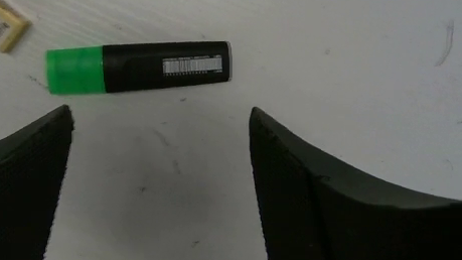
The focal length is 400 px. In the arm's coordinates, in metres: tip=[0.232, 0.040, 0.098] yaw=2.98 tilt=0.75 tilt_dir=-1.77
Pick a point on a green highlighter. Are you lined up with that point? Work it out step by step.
Green highlighter: at (101, 70)
Spot straight below the gripper: (161, 82)
Offset right in the image ~ -0.034 m
Offset up in the image ~ 0.007 m
Image right, in the arm's axes = (cos(yaw), sin(yaw)) = (cos(2.98), sin(2.98)) = (-0.987, 0.161)
Image up, in the arm's axes = (-sin(yaw), cos(yaw)) = (-0.161, -0.987)
Move = offset right * image right + offset up * image up = -0.034 * (-0.987, 0.161) + 0.007 * (-0.161, -0.987) = (0.032, -0.012) m
Goal = tip + move = (0.232, 0.040) + (0.032, -0.012) = (0.264, 0.028) m
Length of the move = sqrt(0.032**2 + (-0.012)**2) = 0.034 m
Lined up (within 0.02 m)? 0.034 >= 0.02, so no
